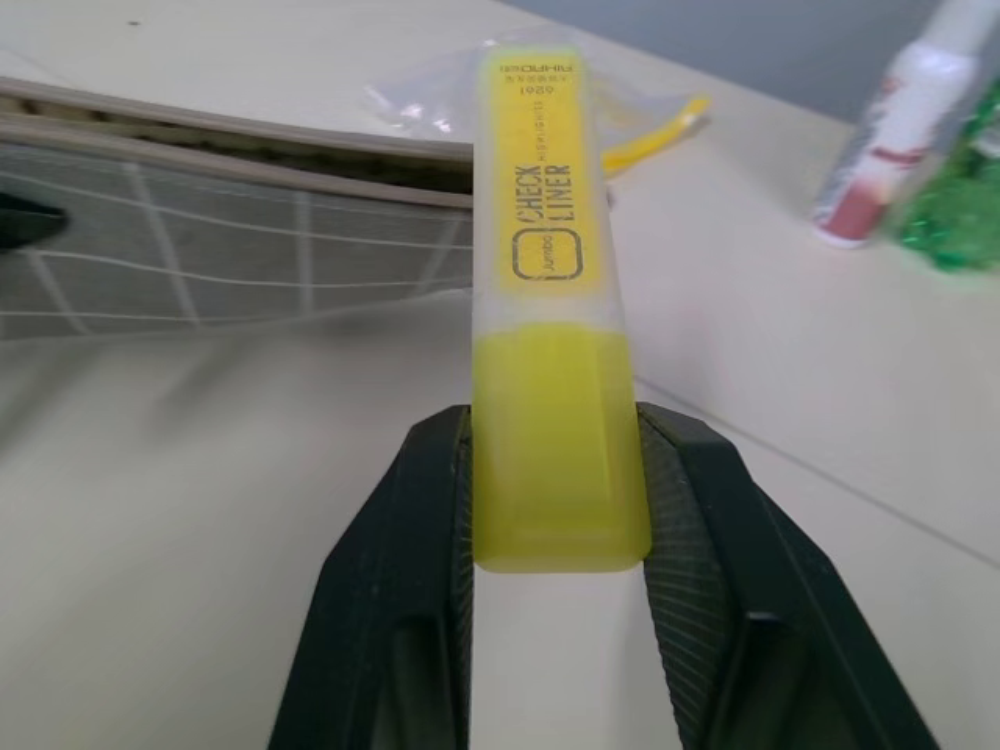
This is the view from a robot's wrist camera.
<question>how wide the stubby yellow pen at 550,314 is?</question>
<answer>2.5 centimetres</answer>
